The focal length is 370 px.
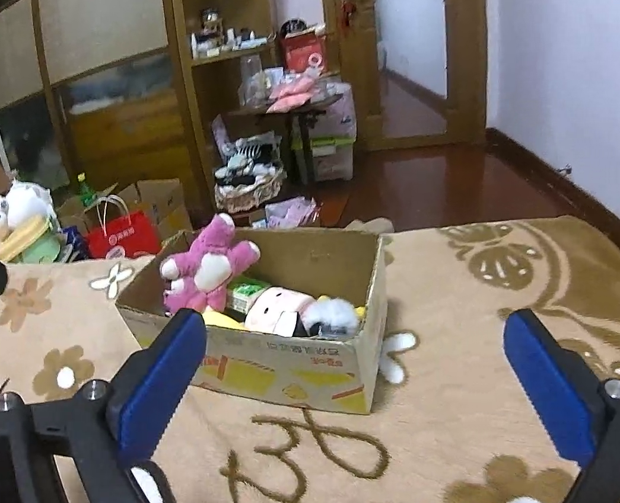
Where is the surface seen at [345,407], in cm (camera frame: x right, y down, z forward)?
(2.8, 14.1, 30.8)

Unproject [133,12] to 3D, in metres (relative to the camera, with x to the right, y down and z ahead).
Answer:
(-0.721, -0.877, 1.070)

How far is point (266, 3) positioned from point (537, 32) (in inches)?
49.60

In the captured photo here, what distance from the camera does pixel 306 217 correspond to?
1.283 metres

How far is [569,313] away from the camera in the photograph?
34.9 cm

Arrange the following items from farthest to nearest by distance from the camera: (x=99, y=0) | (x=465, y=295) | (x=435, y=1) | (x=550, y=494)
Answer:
(x=435, y=1) → (x=99, y=0) → (x=465, y=295) → (x=550, y=494)

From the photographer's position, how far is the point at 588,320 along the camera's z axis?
0.336 meters

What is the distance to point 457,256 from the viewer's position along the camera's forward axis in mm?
467

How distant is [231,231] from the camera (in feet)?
1.216

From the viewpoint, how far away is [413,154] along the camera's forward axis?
200.0 cm

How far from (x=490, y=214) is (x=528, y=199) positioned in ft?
0.804

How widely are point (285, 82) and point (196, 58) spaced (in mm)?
363

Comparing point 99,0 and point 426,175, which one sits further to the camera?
point 426,175

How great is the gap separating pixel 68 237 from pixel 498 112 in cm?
222.8

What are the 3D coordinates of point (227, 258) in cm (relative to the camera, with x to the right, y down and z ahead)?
(-8.5, 0.8, 37.0)

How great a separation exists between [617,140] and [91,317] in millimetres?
1586

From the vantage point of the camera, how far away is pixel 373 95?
1.860 m

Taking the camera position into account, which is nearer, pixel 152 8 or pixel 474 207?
pixel 152 8

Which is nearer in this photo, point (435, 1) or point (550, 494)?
point (550, 494)

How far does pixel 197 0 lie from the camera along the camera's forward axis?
1.193 metres

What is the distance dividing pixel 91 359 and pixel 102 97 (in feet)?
4.560

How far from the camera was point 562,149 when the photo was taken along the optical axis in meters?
1.314

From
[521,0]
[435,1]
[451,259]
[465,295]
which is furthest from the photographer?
[435,1]
